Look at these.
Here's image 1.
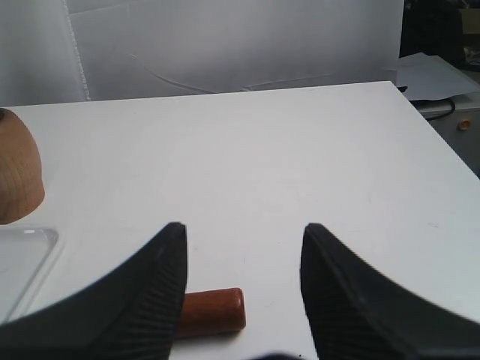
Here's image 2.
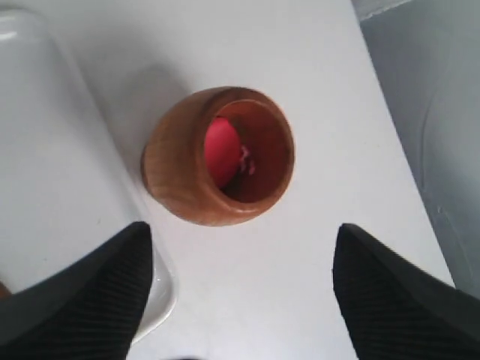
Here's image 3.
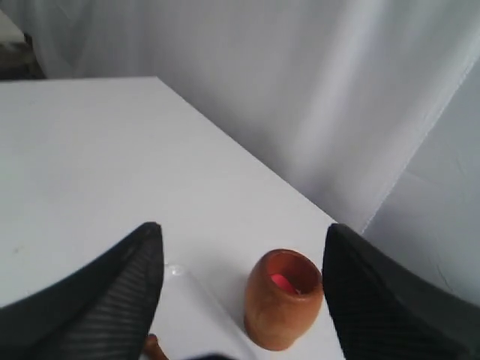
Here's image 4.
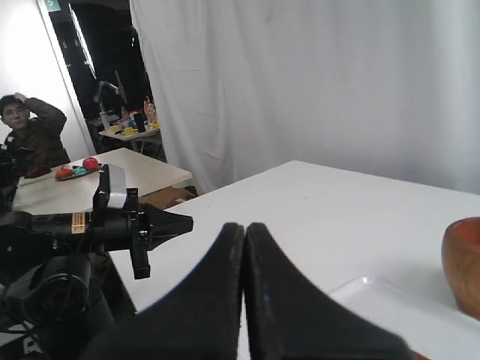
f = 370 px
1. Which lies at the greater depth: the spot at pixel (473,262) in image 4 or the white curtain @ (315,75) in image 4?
the white curtain @ (315,75) in image 4
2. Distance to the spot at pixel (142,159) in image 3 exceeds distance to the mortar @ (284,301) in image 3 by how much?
35.9 cm
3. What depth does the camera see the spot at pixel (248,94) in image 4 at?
163.0 cm
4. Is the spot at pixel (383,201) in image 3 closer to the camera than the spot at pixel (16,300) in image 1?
nope
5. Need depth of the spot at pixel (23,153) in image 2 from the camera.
27.4 cm
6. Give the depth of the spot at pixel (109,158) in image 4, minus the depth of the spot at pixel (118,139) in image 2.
198.9 cm
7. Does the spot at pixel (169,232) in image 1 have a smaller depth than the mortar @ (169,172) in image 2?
yep
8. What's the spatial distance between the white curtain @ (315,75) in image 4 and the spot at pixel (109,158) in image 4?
154.1 cm
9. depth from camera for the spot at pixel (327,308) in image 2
43.2 cm
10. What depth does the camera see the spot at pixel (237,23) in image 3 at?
100.2 cm
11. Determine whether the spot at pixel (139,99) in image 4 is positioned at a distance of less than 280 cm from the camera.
nope
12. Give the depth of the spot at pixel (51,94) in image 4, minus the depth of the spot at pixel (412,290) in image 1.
303.7 cm
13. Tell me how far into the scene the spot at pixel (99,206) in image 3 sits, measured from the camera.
66.0 cm
